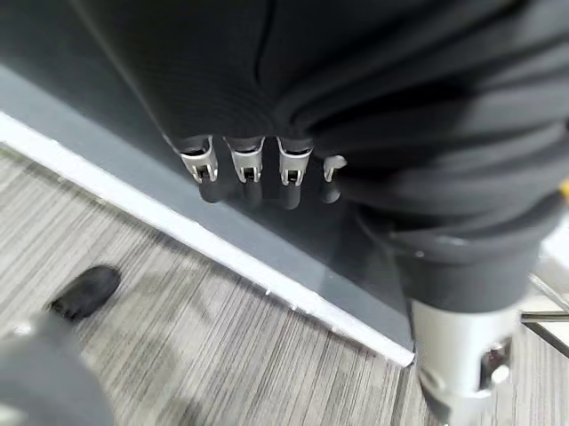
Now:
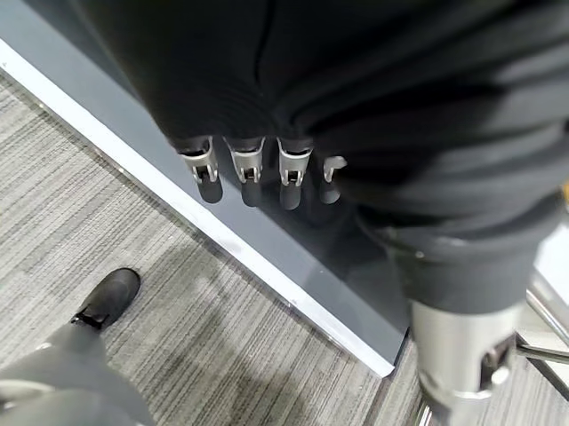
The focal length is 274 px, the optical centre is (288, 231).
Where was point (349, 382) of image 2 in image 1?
[372, 378]
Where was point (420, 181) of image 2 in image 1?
on the gripper
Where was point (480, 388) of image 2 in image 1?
on the gripper
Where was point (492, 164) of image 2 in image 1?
on the gripper
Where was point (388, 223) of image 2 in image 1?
on the gripper
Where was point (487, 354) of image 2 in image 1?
on the gripper
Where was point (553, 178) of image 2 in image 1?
on the gripper
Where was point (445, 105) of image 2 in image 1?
on the gripper
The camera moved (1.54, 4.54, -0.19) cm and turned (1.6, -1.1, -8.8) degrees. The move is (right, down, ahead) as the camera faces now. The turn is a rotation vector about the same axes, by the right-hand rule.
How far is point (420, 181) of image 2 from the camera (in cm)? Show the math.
Match in image 1: it moves with the camera, so can't triangulate
Depth by eye ≈ 5.1 cm
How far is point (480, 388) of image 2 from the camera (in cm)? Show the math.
Match in image 1: it moves with the camera, so can't triangulate
Depth by eye ≈ 6.4 cm
